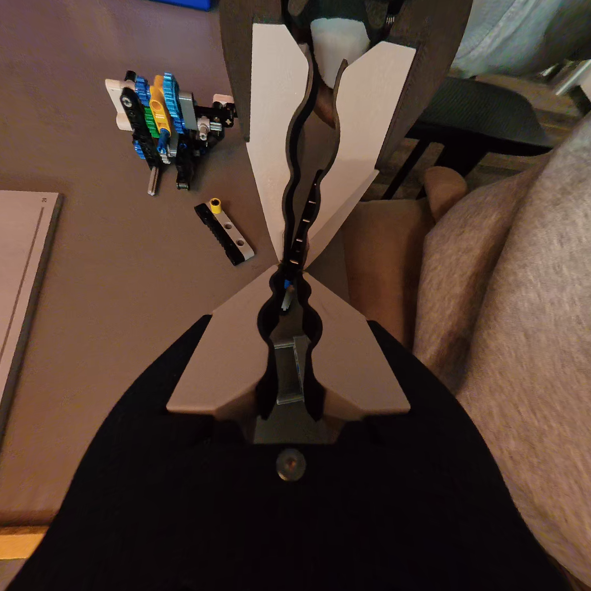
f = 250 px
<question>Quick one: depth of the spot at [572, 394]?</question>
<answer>12.1cm.</answer>
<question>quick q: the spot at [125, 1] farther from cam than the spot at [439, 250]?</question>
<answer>Yes.</answer>
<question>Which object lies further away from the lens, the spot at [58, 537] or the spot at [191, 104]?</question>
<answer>The spot at [191, 104].</answer>
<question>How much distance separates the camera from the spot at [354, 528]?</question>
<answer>4.2cm.</answer>
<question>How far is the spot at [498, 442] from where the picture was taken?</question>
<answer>12.4cm.</answer>
